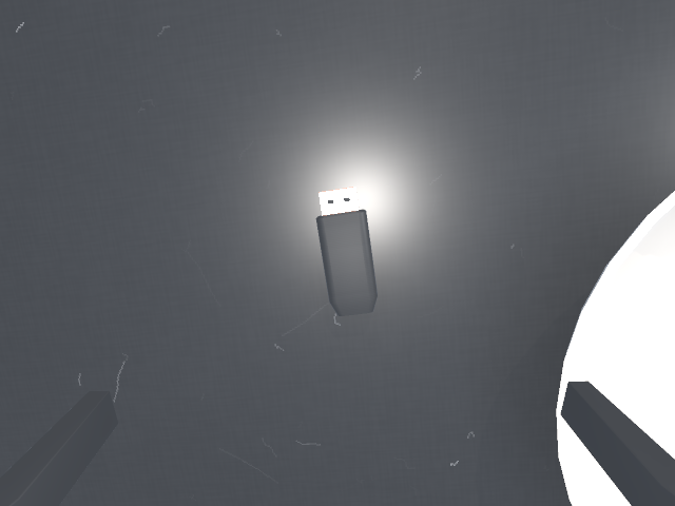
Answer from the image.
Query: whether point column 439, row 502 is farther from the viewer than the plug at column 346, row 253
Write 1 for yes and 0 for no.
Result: 1
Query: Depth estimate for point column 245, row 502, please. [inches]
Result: 6.7 inches
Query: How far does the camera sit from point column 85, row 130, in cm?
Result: 14.6 centimeters
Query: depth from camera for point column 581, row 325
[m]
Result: 0.107 meters
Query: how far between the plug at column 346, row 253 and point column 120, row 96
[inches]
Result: 4.2 inches
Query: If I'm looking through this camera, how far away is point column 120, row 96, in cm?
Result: 14.3 centimeters
